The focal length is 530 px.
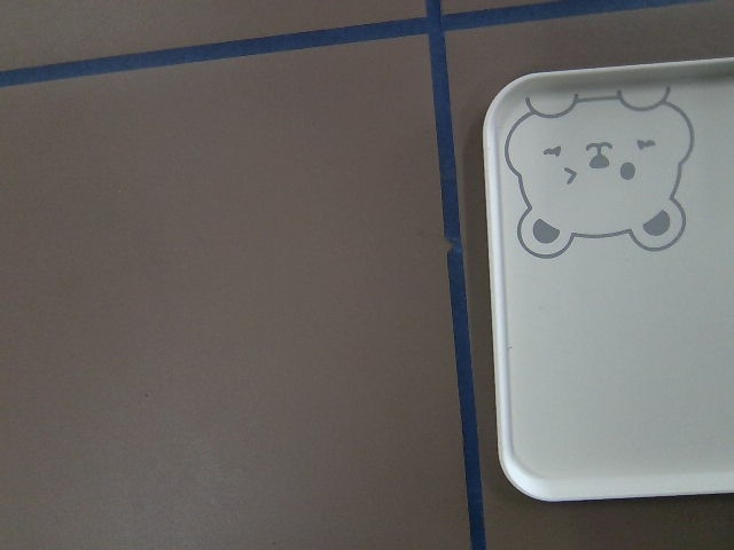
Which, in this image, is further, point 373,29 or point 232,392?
point 232,392

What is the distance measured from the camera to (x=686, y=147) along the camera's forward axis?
0.325m

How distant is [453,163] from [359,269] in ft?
0.296

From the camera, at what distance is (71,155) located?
351 mm

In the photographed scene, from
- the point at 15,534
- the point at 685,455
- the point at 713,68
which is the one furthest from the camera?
the point at 15,534

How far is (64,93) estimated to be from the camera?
1.137 ft

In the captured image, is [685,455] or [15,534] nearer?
[685,455]

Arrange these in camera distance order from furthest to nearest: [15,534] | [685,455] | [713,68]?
1. [15,534]
2. [685,455]
3. [713,68]

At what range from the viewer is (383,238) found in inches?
13.55

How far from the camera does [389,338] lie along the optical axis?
351 millimetres

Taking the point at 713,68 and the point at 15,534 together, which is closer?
the point at 713,68

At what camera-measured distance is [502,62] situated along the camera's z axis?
32.8 centimetres

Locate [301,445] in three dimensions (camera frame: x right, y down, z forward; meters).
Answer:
(-0.045, 0.113, 0.362)

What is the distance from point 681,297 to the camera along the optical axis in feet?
1.097

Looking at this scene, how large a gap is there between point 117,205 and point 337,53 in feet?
0.572

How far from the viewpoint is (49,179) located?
35.3 cm

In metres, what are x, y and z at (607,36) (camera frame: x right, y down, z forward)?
(0.145, -0.147, 0.322)

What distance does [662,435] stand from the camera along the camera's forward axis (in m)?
0.343

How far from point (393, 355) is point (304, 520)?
0.132 meters

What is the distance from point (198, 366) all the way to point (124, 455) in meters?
0.085

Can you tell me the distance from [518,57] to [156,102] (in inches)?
9.07

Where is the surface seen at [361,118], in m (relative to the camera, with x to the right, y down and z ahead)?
(-0.004, -0.101, 0.337)

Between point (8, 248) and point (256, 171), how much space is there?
179 mm
